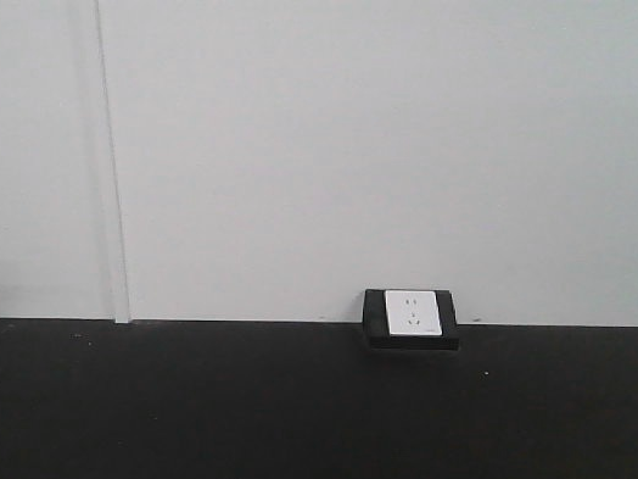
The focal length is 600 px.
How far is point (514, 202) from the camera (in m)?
0.989
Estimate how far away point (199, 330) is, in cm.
105.8
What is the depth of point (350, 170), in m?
0.967
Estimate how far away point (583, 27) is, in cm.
86.2
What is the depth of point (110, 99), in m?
0.932
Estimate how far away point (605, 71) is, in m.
0.884
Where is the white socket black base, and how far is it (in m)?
(420, 319), 0.997 m
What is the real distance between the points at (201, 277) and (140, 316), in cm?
13.6
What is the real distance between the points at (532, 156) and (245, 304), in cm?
53.2
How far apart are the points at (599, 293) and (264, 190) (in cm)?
60.9
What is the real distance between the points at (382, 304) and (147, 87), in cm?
51.6
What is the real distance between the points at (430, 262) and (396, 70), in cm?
32.3
